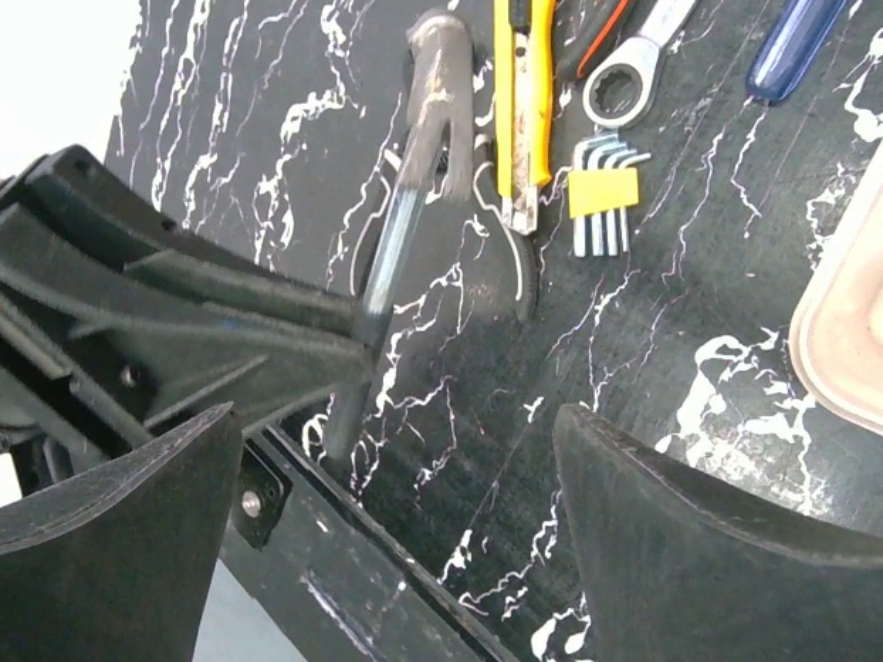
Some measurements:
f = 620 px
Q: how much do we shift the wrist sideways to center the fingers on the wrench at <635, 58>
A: 11.2 centimeters right
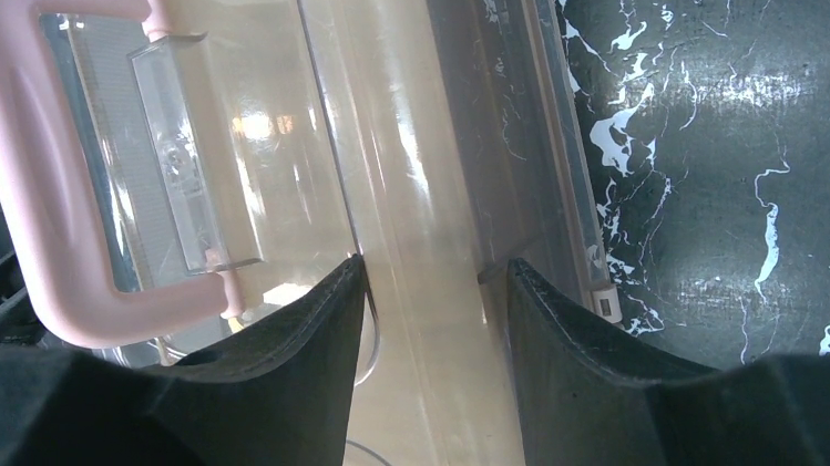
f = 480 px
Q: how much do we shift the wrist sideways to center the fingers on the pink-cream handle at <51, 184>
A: 12.6 centimeters left
